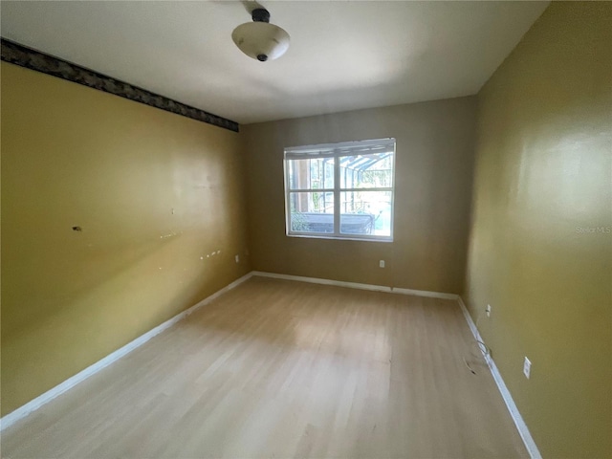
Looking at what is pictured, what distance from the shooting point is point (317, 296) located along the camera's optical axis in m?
3.35

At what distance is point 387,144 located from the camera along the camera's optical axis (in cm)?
319

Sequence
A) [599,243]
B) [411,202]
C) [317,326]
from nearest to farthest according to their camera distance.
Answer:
[599,243]
[317,326]
[411,202]

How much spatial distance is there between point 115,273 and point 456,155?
378 cm

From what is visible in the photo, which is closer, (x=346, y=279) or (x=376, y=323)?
(x=376, y=323)

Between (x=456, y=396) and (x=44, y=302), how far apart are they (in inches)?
118

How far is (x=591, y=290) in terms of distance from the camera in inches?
38.6

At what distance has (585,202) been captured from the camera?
40.4 inches

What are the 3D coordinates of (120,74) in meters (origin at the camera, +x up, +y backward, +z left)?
(1.31, -2.05, 1.57)

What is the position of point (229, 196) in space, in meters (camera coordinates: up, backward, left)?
(0.50, -3.66, 1.14)

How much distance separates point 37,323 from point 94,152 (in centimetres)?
134

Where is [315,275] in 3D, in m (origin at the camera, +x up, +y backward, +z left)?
(-0.73, -3.83, -0.14)

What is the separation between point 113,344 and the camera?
86.1 inches

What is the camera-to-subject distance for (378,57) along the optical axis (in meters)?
1.86

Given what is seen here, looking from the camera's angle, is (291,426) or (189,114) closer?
(291,426)

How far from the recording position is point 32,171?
1.67 m

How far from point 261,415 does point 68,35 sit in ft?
8.96

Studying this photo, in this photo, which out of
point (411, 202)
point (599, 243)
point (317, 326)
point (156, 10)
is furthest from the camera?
point (411, 202)

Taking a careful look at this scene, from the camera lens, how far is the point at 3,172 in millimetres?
1536

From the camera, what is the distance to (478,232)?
8.06 feet

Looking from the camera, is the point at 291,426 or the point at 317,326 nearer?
the point at 291,426

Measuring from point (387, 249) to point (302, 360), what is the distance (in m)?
1.91

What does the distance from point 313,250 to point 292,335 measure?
1.53 metres
